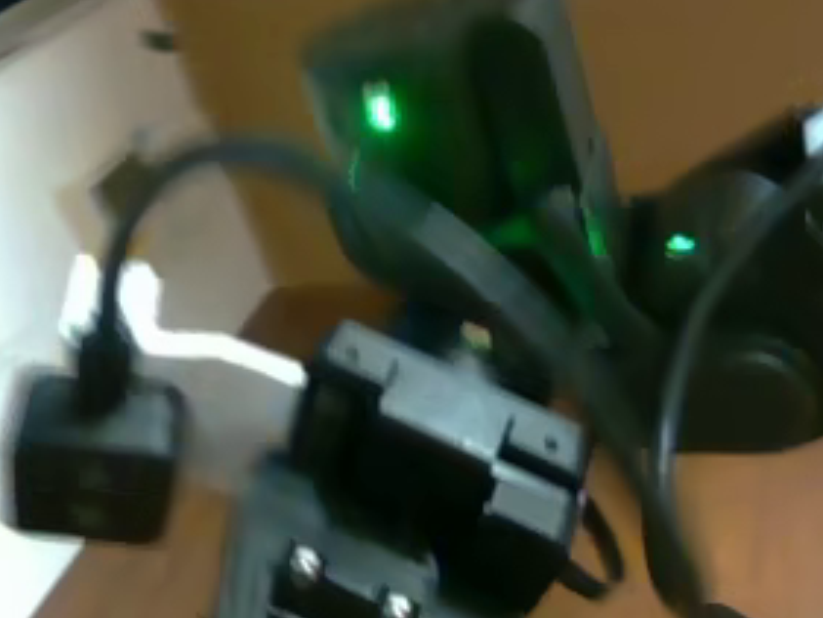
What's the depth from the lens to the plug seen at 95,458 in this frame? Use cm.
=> 22.1 centimeters
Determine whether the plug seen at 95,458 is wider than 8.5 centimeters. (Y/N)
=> N
